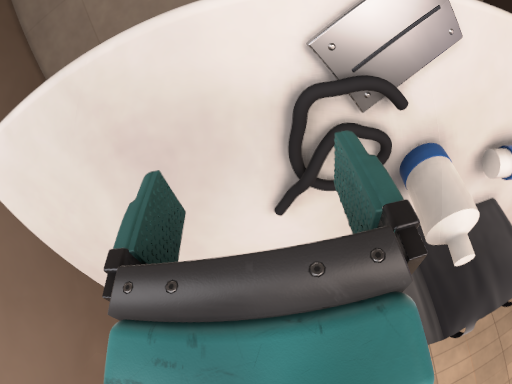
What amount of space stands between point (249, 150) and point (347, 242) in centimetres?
19.3

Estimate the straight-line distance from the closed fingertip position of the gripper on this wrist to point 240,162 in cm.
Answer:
12.8

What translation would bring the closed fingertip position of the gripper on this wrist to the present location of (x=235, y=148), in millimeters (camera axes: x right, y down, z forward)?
(-18, -36, 111)

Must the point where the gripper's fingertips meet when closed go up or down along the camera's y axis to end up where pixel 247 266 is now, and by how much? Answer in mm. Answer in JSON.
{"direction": "down", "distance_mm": 30}

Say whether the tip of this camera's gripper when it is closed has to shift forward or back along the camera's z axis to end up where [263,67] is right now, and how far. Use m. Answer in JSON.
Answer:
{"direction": "forward", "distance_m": 0.051}

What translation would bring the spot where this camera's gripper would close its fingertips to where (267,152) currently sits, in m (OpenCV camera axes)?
(0.015, -0.033, 0.117)

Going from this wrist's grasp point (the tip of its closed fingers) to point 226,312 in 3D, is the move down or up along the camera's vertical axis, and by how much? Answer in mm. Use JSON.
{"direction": "down", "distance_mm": 41}

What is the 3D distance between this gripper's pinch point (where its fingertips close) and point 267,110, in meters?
0.107

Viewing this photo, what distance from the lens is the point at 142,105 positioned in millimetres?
197

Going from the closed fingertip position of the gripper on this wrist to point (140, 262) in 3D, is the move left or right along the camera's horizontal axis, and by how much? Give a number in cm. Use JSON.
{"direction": "left", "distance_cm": 4.8}

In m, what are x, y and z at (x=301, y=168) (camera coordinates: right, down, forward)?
(0.048, -0.025, 0.248)

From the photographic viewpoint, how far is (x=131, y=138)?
0.726 feet

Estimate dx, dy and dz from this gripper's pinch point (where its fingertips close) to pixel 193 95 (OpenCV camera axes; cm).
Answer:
(-5.3, -7.8, 6.5)

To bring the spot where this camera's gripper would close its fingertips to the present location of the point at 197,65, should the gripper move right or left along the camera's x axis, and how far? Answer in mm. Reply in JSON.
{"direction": "left", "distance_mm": 46}

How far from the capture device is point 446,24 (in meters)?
0.130

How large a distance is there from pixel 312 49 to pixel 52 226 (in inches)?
19.34

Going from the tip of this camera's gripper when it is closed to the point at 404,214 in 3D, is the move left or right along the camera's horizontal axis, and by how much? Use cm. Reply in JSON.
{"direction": "right", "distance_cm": 5.4}

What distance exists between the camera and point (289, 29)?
158 millimetres

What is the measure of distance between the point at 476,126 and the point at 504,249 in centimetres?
26.8

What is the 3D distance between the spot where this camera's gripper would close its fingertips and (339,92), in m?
0.115
